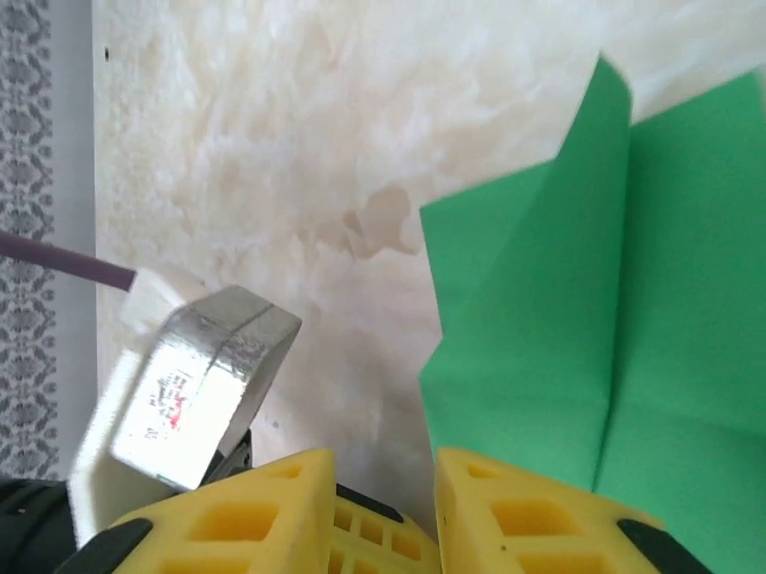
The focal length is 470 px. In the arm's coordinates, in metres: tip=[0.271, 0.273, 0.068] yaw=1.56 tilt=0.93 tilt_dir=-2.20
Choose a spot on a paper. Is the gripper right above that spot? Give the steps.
Paper: at (596, 364)
Where the gripper would land: (535, 421)
Offset right in the image ~ 0.018 m
Offset up in the image ~ 0.018 m
Image right, in the arm's axes = (cos(yaw), sin(yaw)) = (cos(1.56), sin(1.56)) = (0.011, 1.000)
Image up, in the arm's axes = (-sin(yaw), cos(yaw)) = (-1.000, 0.011)
Move = offset right * image right + offset up * image up = 0.018 * (0.011, 1.000) + 0.018 * (-1.000, 0.011) = (-0.018, 0.018) m
Goal = tip + move = (0.271, 0.273) + (-0.018, 0.018) = (0.253, 0.291) m
Length of the move = sqrt((-0.018)**2 + 0.018**2) = 0.025 m
Lined up (within 0.02 m)? 0.025 >= 0.02, so no
